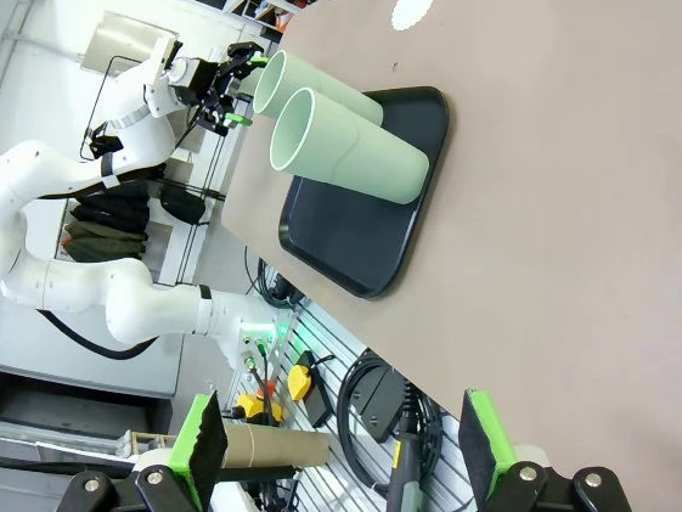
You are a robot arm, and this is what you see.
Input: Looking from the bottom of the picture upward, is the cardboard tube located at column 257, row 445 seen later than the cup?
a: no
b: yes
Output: a
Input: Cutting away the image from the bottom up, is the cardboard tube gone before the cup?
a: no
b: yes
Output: b
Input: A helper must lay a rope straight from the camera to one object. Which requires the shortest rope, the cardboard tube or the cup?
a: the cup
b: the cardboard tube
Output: a
